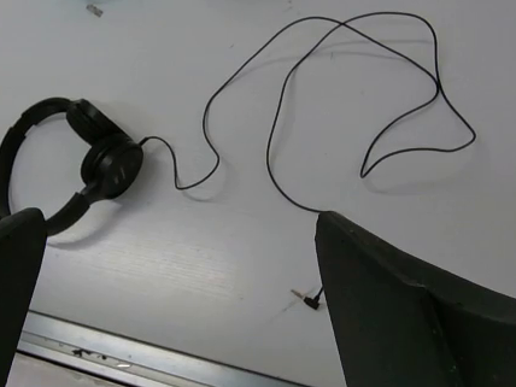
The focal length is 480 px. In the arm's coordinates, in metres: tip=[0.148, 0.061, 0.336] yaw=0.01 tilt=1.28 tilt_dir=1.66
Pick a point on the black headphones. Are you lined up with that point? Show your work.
Black headphones: at (111, 163)
Where the gripper would land if lowered vertically: (279, 311)
Offset right in the image ≈ -0.150 m
Offset up in the image ≈ 0.137 m
Image right, in the arm's axes = (cos(yaw), sin(yaw)) = (cos(0.01), sin(0.01)) = (1.000, 0.010)
Image up, in the arm's axes = (-sin(yaw), cos(yaw)) = (-0.010, 1.000)
Move = offset right × image right + offset up × image up = -0.150 × (1.000, 0.010) + 0.137 × (-0.010, 1.000) = (-0.151, 0.136) m
Goal = tip + move = (0.148, 0.061) + (-0.151, 0.136) = (-0.003, 0.197) m
Distance to move = √((-0.151)² + 0.136²) = 0.203 m
Lined up (within 0.02 m)? 0.203 ≥ 0.02, so no
